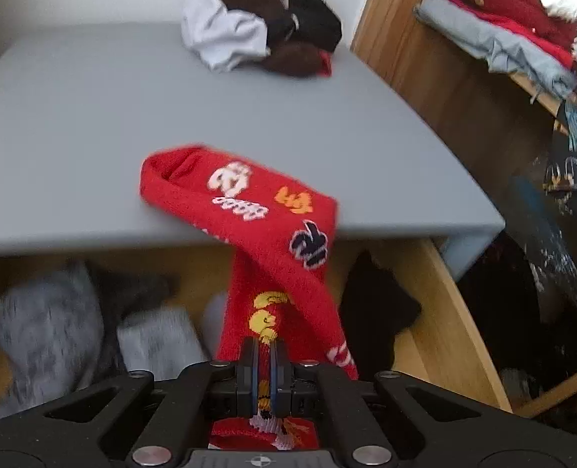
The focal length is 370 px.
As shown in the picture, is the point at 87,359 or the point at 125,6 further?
the point at 125,6

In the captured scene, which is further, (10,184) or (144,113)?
(144,113)

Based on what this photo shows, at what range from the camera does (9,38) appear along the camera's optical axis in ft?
1.048

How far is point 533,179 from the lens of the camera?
0.642 meters

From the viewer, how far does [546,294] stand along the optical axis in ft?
1.903

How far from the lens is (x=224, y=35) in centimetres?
30.5

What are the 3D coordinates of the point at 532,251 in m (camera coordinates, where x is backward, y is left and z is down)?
(-0.602, -0.464, 0.024)

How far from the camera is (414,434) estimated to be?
2.64 inches

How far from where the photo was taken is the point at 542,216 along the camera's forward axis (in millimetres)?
597

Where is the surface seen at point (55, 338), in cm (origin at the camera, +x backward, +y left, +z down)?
(-16.4, 12.2, 5.3)

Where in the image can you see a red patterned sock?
[249,205]

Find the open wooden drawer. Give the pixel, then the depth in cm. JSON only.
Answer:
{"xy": [458, 320], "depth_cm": 27.1}

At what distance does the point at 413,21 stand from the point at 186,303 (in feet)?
1.529

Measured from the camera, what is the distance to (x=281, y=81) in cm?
32.5

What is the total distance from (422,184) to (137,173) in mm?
198

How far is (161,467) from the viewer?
2.07 inches

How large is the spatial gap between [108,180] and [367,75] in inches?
12.70

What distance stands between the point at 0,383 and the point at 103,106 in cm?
21.0

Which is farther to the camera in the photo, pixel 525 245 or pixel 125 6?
pixel 525 245
